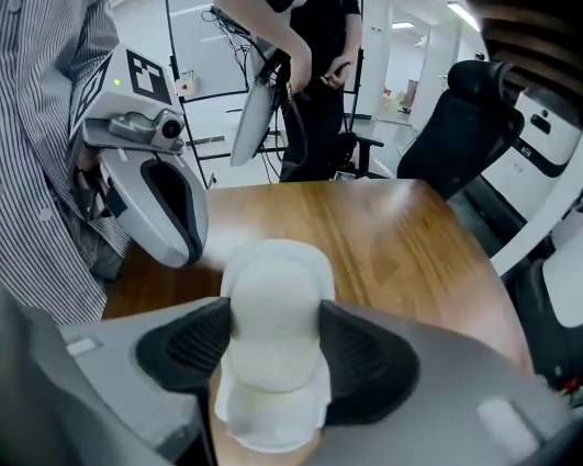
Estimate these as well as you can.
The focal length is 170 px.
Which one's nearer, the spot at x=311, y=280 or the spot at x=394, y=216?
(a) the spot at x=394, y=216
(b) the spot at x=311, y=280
b
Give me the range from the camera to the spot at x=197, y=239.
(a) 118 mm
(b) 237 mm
a
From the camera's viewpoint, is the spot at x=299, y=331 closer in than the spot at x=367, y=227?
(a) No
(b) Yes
b
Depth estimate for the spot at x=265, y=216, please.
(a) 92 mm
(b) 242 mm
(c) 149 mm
b
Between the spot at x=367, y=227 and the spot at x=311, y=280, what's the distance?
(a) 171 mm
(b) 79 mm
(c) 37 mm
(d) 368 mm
a
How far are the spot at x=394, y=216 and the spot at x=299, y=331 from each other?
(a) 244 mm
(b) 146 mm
a
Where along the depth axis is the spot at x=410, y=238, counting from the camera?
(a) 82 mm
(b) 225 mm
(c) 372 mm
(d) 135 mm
b
